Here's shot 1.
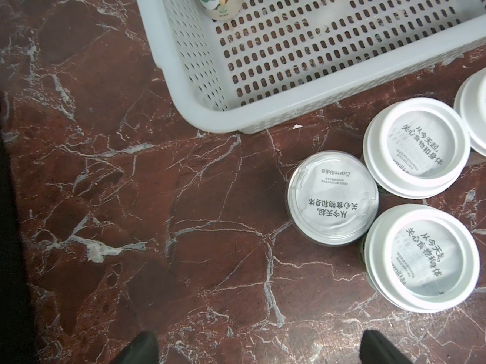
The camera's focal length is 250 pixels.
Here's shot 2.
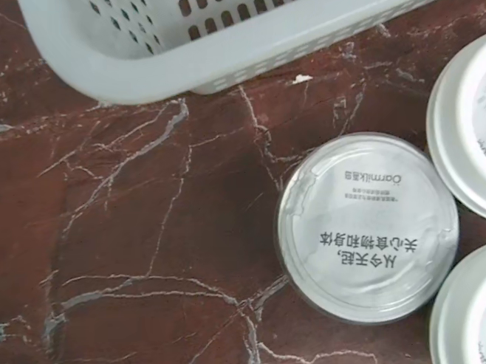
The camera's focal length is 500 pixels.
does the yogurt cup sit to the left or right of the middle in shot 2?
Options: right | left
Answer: right
